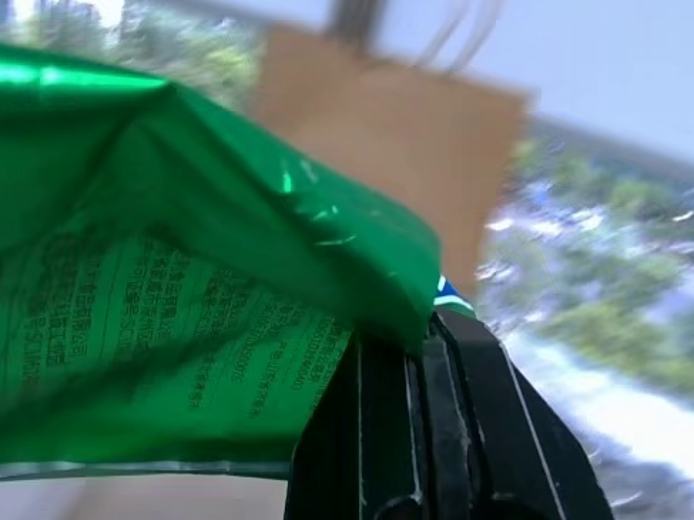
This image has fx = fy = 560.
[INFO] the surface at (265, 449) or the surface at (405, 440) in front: The surface at (405, 440)
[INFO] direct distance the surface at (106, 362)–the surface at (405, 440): 2.2 inches
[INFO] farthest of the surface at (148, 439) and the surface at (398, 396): The surface at (148, 439)
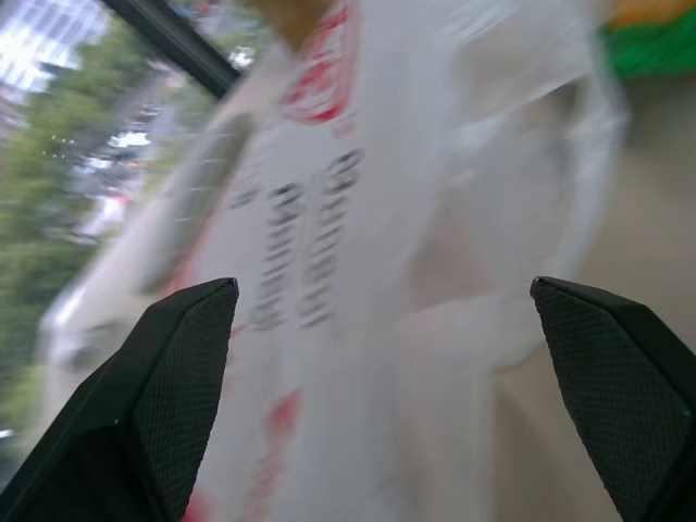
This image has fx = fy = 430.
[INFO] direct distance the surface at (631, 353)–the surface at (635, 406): 0.3 inches
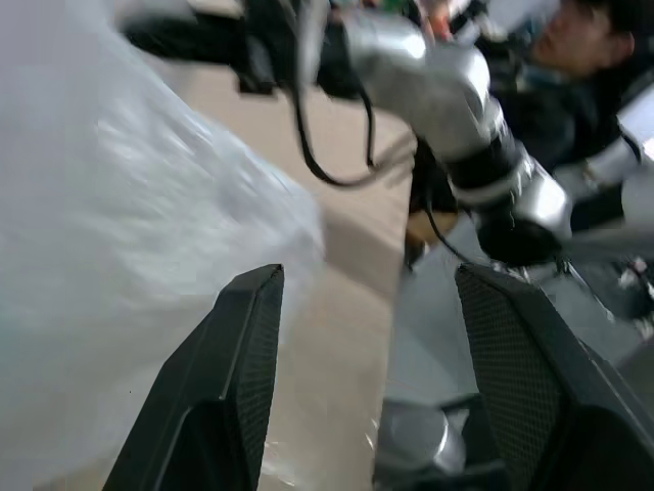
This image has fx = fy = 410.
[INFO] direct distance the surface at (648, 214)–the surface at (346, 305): 10.0 inches
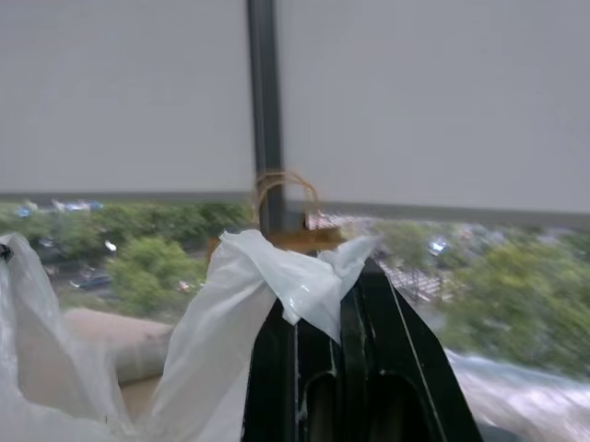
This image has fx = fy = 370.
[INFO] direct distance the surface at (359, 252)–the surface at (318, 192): 24.9 inches
